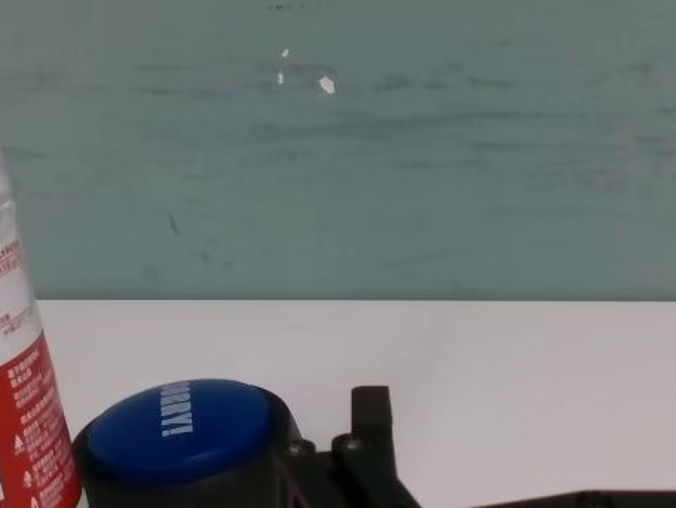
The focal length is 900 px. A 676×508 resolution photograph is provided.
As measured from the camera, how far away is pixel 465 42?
460mm

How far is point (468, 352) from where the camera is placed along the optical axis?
1.429 ft

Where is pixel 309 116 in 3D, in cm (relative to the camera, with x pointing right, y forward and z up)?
(-1.5, 49.6, 7.6)

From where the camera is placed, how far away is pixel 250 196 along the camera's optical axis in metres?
0.522

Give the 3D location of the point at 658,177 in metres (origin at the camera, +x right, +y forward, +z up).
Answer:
(0.162, 0.455, 0.038)

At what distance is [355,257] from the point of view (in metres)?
0.516

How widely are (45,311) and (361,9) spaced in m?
0.268

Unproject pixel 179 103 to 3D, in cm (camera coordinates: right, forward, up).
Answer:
(-9.0, 51.5, 8.6)

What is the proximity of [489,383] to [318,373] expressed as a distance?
8.3 cm

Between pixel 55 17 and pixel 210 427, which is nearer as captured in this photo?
pixel 210 427

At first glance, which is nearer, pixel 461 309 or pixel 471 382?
pixel 471 382

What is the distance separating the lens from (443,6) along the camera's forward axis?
1.501 feet

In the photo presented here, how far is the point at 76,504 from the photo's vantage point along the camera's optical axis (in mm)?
267

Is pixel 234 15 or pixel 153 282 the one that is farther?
pixel 153 282

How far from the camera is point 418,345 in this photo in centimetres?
45.0

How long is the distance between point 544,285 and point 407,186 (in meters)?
0.092

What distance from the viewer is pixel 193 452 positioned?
29.2 centimetres

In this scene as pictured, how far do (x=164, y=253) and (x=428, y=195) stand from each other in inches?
6.67

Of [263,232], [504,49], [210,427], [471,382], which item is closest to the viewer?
[210,427]

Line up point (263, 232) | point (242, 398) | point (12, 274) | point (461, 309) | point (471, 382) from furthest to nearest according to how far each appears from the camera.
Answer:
point (263, 232), point (461, 309), point (471, 382), point (242, 398), point (12, 274)

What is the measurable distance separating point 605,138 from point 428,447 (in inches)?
7.72

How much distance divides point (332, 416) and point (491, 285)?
15.1 centimetres

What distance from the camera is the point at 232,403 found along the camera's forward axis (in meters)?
0.321
